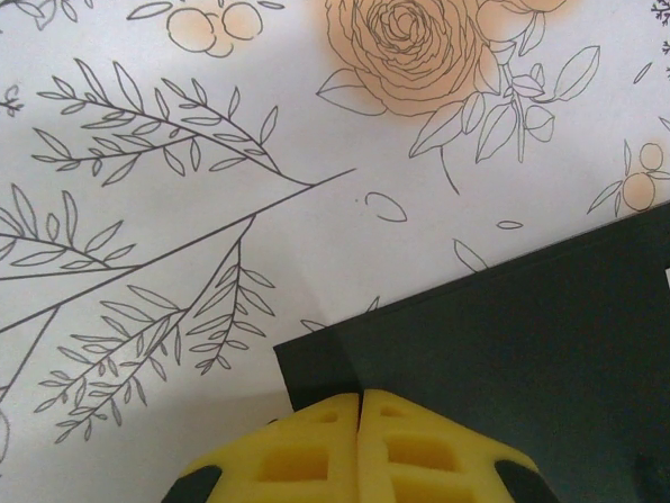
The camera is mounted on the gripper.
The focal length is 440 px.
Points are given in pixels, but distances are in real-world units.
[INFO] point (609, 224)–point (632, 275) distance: 1.5 centimetres
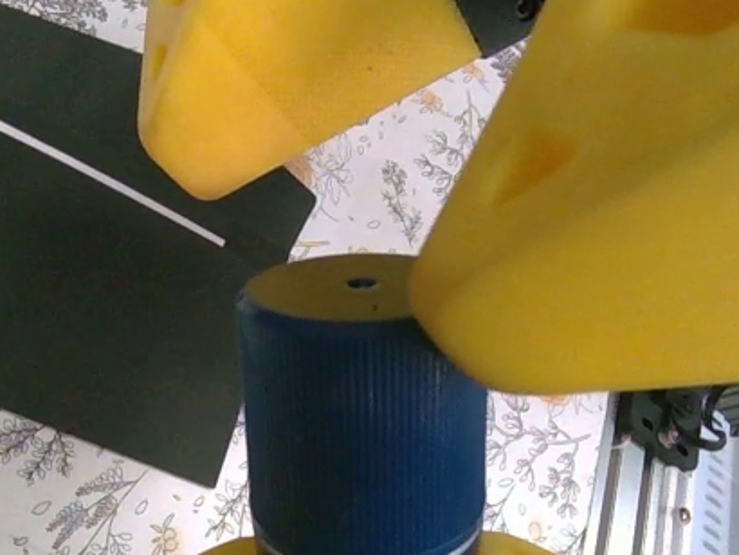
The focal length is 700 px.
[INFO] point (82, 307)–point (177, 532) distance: 9.9 centimetres
